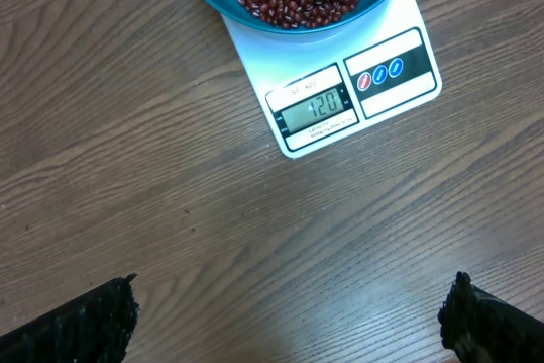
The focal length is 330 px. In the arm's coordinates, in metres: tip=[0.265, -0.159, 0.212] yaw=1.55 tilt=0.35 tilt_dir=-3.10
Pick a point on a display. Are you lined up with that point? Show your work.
Display: pixel (320, 106)
Going straight down, the gripper lands at: (300, 193)
Error right in the image: about 0.017 m
Error up in the image: about 0.079 m
Image right, in the arm's axes = (cos(yaw), sin(yaw)) = (cos(1.55), sin(1.55)) = (0.021, 1.000)
Image up, in the arm's axes = (-sin(yaw), cos(yaw)) = (-1.000, 0.021)
Move = error right * image right + error up * image up = 0.017 * (0.021, 1.000) + 0.079 * (-1.000, 0.021) = (-0.079, 0.019) m
Target = tip + move = (0.265, -0.159) + (-0.079, 0.019) = (0.186, -0.140) m
Distance to move = sqrt((-0.079)^2 + 0.019^2) = 0.081 m
Lined up (within 0.02 m)? 0.081 >= 0.02, so no
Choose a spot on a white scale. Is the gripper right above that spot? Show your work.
White scale: pixel (338, 78)
Going straight down, the gripper lands at: (300, 193)
Error right in the image: about 0.033 m
Error up in the image: about 0.104 m
Image right, in the arm's axes = (cos(yaw), sin(yaw)) = (cos(1.55), sin(1.55)) = (0.021, 1.000)
Image up, in the arm's axes = (-sin(yaw), cos(yaw)) = (-1.000, 0.021)
Move = error right * image right + error up * image up = 0.033 * (0.021, 1.000) + 0.104 * (-1.000, 0.021) = (-0.103, 0.035) m
Target = tip + move = (0.265, -0.159) + (-0.103, 0.035) = (0.162, -0.124) m
Distance to move = sqrt((-0.103)^2 + 0.035^2) = 0.109 m
Lined up (within 0.02 m)? 0.109 >= 0.02, so no
